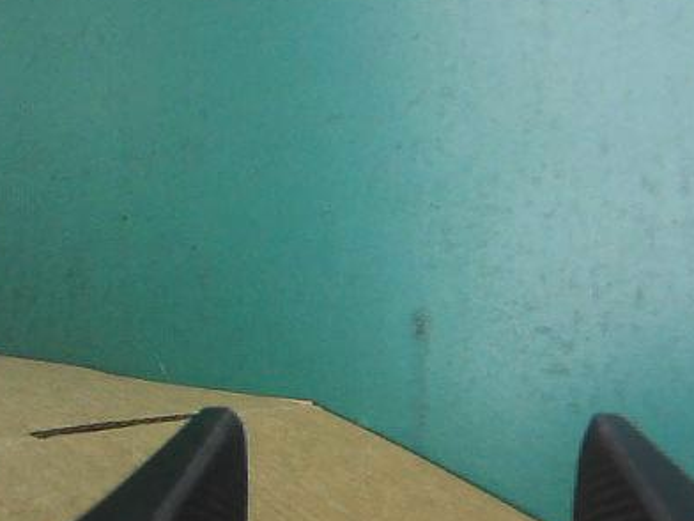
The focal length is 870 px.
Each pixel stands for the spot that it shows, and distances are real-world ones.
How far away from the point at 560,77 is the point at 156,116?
14.5 cm

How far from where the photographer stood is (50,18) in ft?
1.130

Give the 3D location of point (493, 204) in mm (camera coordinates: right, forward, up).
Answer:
(46, 271, 17)

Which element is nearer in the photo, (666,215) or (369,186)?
(666,215)

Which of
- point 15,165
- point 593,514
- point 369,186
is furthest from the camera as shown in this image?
point 15,165

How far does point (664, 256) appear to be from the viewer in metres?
0.249

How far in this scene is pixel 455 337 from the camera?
27.1 centimetres

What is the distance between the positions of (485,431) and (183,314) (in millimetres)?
113

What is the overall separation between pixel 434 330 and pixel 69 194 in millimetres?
150

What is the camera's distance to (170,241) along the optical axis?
313 mm

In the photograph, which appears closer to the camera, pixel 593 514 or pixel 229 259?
pixel 593 514

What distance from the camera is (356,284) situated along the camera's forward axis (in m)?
0.285

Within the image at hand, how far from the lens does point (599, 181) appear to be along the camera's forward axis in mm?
259

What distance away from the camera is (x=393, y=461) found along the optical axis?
25.6 cm

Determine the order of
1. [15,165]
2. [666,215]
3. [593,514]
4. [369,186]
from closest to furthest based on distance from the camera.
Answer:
[593,514] < [666,215] < [369,186] < [15,165]

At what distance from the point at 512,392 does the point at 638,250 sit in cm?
5.6

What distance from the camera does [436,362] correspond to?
272 mm

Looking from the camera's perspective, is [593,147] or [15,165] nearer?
[593,147]

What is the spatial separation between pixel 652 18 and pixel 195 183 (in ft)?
0.529

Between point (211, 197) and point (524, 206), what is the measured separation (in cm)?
11.1

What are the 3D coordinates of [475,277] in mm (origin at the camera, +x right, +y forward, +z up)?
(40, 270, -5)

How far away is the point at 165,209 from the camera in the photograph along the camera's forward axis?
31.6cm

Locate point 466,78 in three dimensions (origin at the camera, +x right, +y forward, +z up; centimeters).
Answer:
(3.8, 27.8, 5.8)
